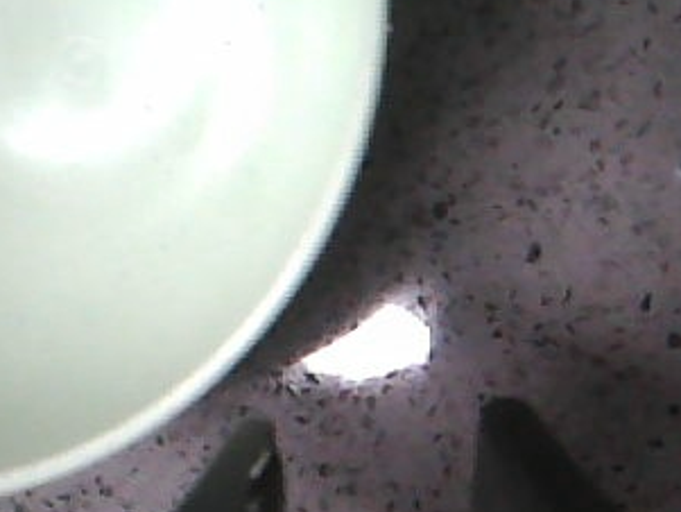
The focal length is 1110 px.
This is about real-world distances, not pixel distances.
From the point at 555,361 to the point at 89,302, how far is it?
0.078m

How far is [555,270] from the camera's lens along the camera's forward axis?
0.612 ft

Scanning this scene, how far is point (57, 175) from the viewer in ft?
0.656

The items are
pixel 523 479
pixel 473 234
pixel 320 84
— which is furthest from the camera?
pixel 473 234

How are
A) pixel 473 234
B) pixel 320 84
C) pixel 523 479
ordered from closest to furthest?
pixel 523 479, pixel 320 84, pixel 473 234

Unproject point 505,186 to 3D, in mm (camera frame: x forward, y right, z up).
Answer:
(188, 28, 12)

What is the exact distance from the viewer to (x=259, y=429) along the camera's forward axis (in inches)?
4.27

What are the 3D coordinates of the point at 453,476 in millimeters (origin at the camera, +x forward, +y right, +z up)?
(191, 19, -37)

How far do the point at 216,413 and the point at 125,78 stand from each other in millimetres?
61

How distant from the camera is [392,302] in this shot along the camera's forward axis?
7.58 inches

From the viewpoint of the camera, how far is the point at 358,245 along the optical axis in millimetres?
193

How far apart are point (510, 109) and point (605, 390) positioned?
4.9 cm

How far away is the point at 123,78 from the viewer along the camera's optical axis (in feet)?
0.649

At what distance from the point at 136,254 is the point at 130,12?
0.044 m

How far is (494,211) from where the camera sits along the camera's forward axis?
18.8 cm

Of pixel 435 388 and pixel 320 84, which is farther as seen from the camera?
pixel 435 388

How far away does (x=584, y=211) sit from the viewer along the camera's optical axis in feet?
0.608

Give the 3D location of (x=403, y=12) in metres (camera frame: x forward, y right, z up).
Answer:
(0.191, 0.011, 0.042)

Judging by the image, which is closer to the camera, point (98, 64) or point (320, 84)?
point (320, 84)

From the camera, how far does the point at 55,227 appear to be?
7.77 inches

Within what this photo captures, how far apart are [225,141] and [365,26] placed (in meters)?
0.055

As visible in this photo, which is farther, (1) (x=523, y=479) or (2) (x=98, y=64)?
(2) (x=98, y=64)

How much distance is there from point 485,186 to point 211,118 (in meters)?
0.049
